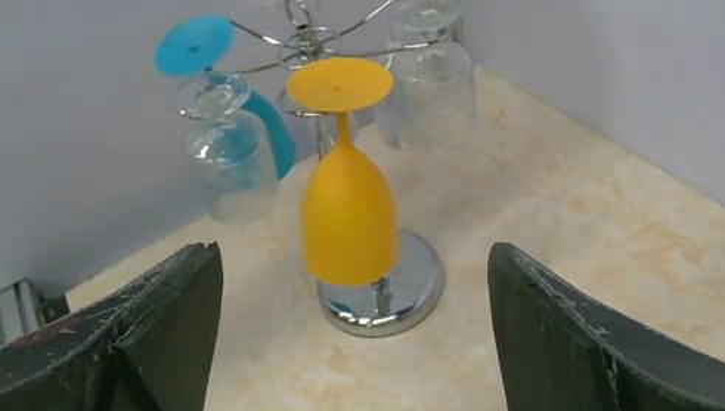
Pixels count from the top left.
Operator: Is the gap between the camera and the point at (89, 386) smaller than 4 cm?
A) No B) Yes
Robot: A) No
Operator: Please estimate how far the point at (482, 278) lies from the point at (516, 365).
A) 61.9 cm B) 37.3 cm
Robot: A) 61.9 cm
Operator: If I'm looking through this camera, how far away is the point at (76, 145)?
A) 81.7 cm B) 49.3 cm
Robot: A) 81.7 cm
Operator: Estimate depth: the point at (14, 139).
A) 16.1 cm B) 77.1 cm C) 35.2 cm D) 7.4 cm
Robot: B) 77.1 cm
